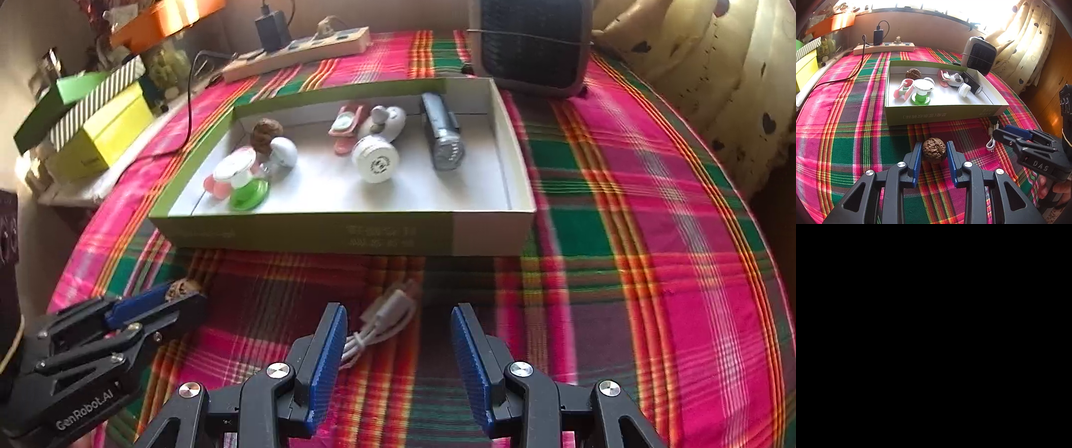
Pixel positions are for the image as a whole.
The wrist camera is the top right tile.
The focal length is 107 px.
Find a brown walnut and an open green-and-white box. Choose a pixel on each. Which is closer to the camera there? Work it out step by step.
Brown walnut: at (934, 150), depth ≈ 10.5 cm
Open green-and-white box: at (944, 113), depth ≈ 14.3 cm
Depths: 10.5 < 14.3
Closer: brown walnut
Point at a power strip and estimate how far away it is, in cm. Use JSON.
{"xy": [884, 48], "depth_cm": 30.9}
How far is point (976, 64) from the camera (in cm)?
30.9
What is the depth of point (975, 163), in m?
0.13
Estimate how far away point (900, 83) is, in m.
0.20
